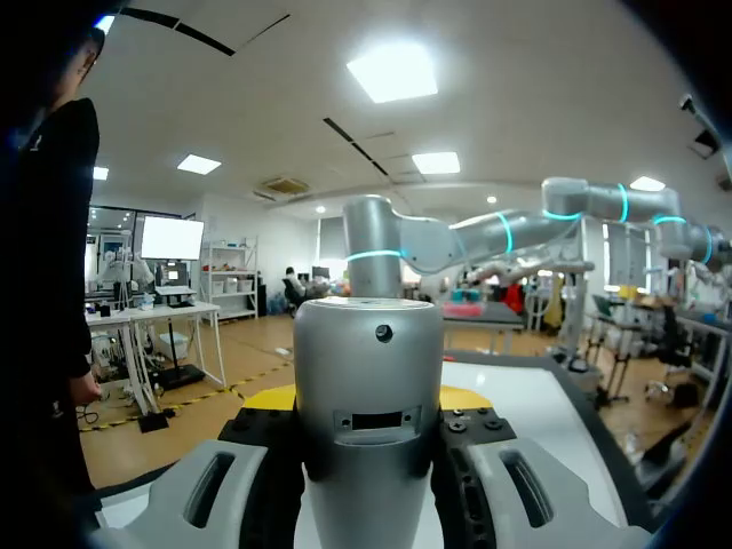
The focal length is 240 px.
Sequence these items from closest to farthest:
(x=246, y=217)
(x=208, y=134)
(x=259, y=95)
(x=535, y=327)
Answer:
(x=259, y=95)
(x=208, y=134)
(x=535, y=327)
(x=246, y=217)

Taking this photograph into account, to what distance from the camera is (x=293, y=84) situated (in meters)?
1.47

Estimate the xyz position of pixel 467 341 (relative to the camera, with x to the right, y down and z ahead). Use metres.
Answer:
(1.362, 0.836, 3.204)

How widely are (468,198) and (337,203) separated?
8.687 feet

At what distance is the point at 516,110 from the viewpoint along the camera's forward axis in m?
1.57

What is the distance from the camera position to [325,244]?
5.62 metres

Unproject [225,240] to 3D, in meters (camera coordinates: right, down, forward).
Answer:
(-2.996, -0.866, 4.292)

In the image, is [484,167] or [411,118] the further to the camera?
[484,167]

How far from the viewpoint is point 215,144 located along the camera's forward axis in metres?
2.23

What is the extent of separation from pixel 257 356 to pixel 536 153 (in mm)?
4338

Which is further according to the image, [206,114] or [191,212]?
[191,212]

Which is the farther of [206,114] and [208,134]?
[208,134]

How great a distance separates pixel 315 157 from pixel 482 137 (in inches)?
86.46

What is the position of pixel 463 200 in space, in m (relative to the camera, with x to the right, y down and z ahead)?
(1.804, -1.610, 4.323)

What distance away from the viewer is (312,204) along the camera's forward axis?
4.89 meters

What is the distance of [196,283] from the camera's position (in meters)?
3.89

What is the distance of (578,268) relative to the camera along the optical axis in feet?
4.90

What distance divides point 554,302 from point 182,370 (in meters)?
5.31

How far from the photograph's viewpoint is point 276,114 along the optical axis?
6.242 feet

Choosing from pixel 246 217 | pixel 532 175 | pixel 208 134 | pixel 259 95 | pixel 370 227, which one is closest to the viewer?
pixel 370 227

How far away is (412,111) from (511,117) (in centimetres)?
103.3

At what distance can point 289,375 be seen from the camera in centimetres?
219.0

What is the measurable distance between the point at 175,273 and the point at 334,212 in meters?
4.16
